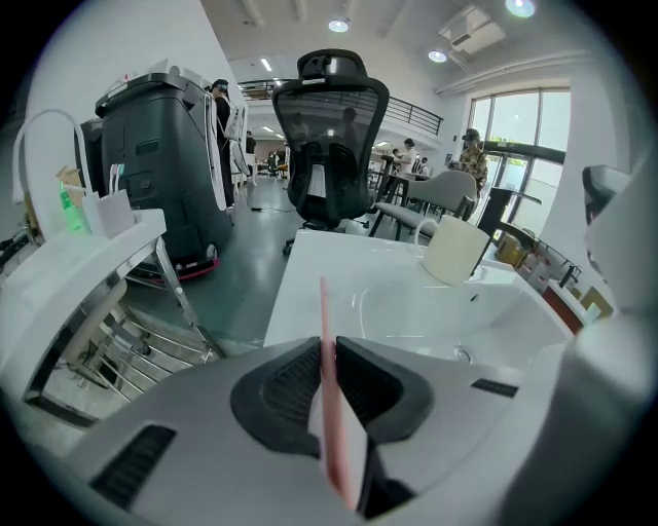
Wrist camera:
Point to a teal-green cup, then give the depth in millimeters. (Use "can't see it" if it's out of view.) can't see it
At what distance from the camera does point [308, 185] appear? 724 millimeters
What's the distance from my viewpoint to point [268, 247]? 1107 millimeters
